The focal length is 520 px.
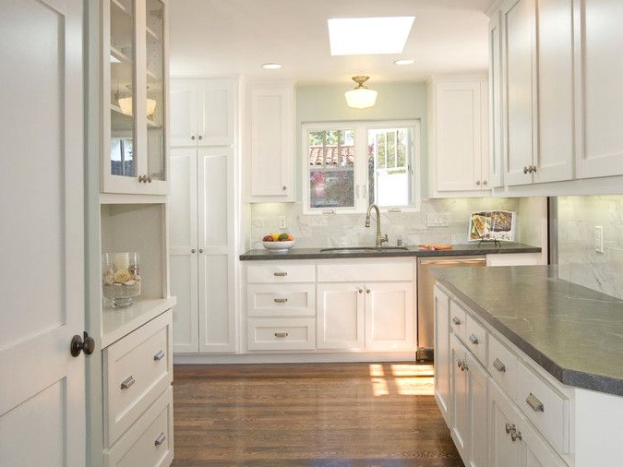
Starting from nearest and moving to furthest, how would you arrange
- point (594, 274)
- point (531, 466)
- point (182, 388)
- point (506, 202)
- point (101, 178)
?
point (531, 466)
point (101, 178)
point (594, 274)
point (182, 388)
point (506, 202)

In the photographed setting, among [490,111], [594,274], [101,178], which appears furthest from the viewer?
[490,111]

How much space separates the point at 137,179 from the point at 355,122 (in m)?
3.04

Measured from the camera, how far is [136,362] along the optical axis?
2171mm

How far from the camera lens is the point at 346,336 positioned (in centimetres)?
436

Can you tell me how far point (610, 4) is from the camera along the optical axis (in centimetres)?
150

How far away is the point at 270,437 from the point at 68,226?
1.93m

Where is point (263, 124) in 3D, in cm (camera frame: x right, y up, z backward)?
(-42, 98, -464)

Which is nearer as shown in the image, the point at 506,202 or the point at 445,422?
the point at 445,422

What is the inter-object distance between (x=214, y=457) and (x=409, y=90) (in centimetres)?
349

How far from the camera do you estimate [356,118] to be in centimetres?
484

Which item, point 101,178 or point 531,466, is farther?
point 101,178

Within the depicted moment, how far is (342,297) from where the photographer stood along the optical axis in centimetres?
435

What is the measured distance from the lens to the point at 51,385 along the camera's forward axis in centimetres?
152

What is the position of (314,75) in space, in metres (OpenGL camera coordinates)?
(0.03, 1.36, -4.44)

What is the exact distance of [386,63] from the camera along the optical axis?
4.05 m

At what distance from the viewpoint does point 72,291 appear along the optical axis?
1.63 metres

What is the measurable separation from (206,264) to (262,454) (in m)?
1.96

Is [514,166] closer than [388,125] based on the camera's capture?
Yes

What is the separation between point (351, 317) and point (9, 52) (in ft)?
11.2

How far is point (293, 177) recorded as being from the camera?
15.3 feet

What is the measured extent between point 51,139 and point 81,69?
284 millimetres

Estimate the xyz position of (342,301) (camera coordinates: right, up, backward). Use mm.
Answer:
(270, -561, -4349)
